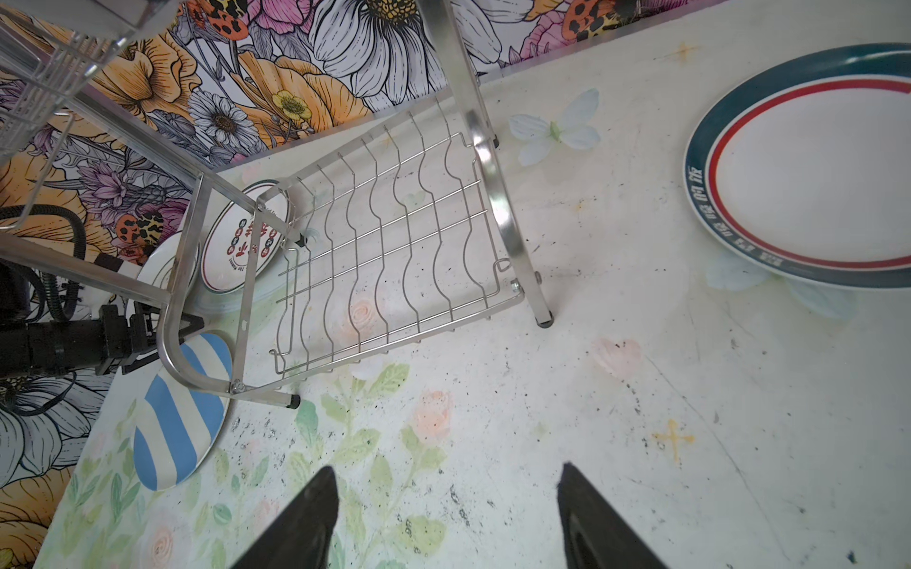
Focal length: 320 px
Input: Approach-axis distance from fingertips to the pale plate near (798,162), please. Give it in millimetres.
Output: Approx. 221 millimetres
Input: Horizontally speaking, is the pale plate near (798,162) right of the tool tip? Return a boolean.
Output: True
